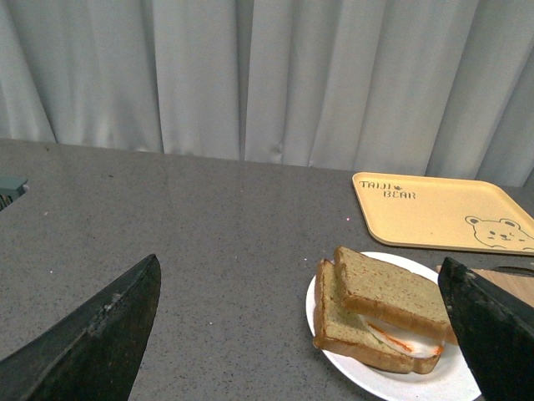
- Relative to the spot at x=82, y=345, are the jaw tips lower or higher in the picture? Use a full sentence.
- In the picture, the jaw tips appear higher than the spot at x=82, y=345.
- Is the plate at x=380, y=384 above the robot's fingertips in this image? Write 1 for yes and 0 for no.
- 0.
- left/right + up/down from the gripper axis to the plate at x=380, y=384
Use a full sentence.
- It's 3.9 inches right and 9.3 inches down in the gripper's frame.
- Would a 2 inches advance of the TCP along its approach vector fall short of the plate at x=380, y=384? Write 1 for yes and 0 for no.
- 1
